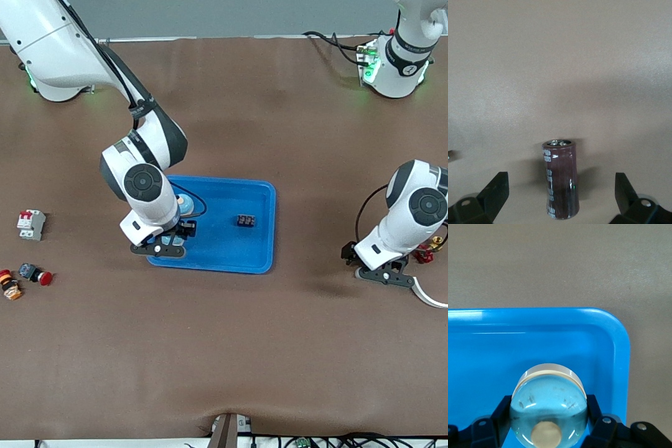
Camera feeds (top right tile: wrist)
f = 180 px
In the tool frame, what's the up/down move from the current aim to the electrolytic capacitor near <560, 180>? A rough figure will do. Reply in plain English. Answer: 10 mm up relative to the gripper axis.
